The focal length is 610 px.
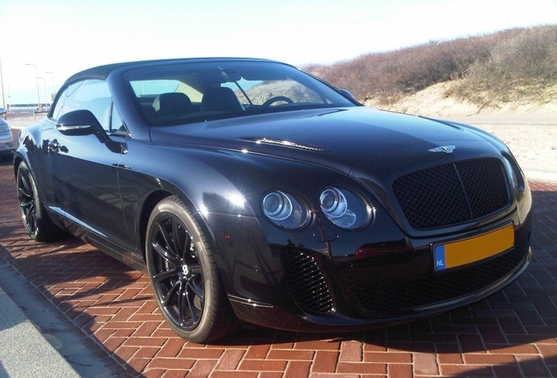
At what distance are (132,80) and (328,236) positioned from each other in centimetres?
212

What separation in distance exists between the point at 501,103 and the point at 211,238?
17334mm

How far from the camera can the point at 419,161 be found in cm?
285

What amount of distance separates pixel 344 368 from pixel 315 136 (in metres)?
1.15

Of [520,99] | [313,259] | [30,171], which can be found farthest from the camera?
[520,99]

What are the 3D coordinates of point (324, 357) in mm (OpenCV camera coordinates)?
(221, 809, 2924)

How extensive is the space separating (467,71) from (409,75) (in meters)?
2.42

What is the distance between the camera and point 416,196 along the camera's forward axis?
2.76 metres

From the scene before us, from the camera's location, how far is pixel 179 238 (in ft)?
10.3

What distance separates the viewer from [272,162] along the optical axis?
2.84 metres

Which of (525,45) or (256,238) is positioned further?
(525,45)

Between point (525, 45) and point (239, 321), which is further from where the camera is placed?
point (525, 45)

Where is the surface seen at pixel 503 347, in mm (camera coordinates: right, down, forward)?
(1070, 757, 2900)

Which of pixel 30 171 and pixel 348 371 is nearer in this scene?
pixel 348 371

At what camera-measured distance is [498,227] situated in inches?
115

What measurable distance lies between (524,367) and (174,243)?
70.0 inches

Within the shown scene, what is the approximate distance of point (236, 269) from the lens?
2.76 m

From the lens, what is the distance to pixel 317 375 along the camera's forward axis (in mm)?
2744

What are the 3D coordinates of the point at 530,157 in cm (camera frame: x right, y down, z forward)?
(393, -49, 951)

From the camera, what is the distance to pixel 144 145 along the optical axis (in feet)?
11.5

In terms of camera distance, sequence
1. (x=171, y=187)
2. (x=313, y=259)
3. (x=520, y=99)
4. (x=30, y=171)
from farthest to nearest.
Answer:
(x=520, y=99)
(x=30, y=171)
(x=171, y=187)
(x=313, y=259)

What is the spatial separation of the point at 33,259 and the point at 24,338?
2002 millimetres

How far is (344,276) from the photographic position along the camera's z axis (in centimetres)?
262
